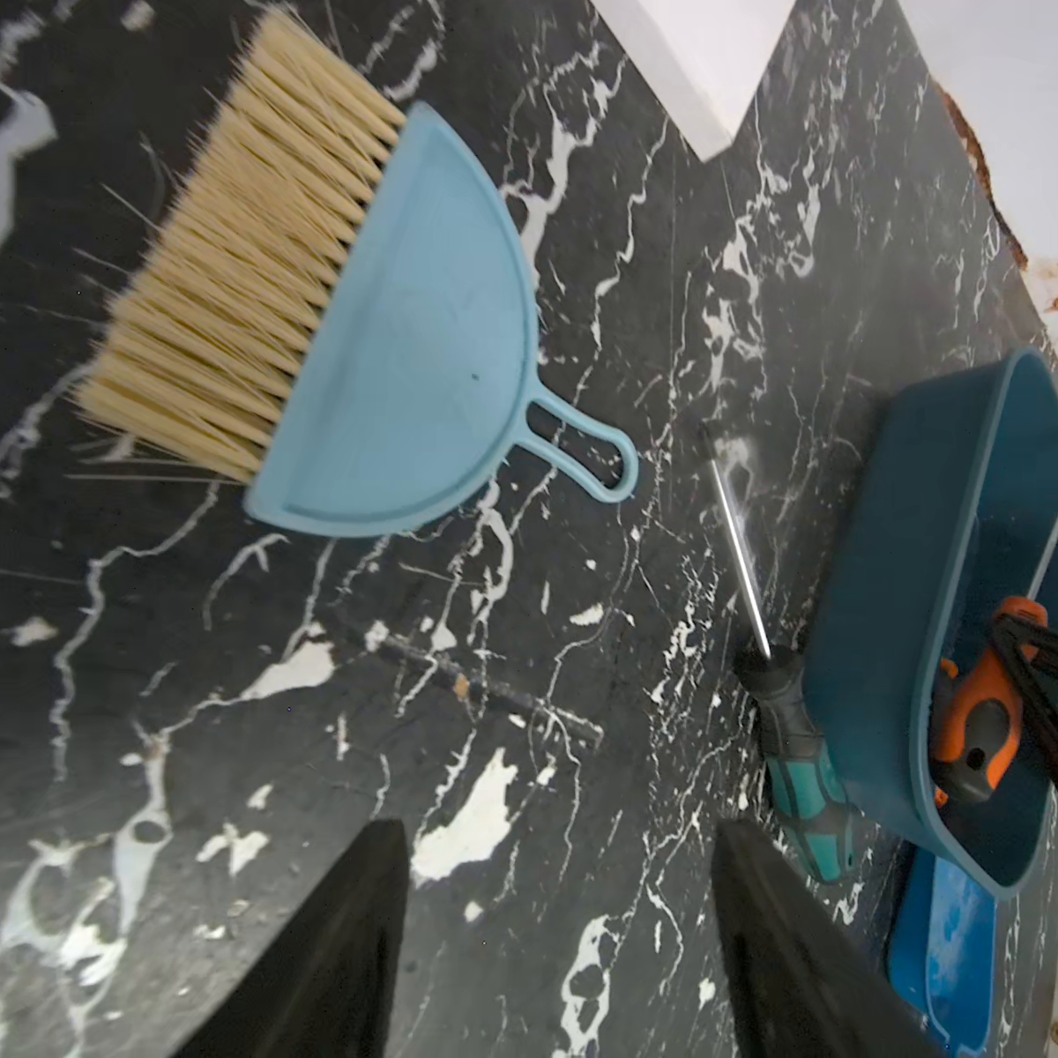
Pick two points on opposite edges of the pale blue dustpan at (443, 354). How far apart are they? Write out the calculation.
True span ≈ 10.6 cm
Endpoints: (329, 306), (621, 431)
Apparent span = √((621 − 329)² + (431 − 306)²) = 318 px
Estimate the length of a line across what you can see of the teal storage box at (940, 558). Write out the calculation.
True span ≈ 21.8 cm
Endpoints: (917, 844), (955, 373)
Apparent span = √((955 − 917)² + (844 − 373)²) = 473 px
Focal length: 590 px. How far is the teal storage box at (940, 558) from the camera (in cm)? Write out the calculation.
Depth = focal length × true span / apparent span = 590 × 21.8 / 473 = 27.2 cm
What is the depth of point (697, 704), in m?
0.251
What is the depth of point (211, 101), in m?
0.149
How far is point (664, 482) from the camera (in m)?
0.241
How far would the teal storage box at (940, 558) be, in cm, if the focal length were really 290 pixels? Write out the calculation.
Depth = focal length × true span / apparent span = 290 × 21.8 / 473 = 13.4 cm
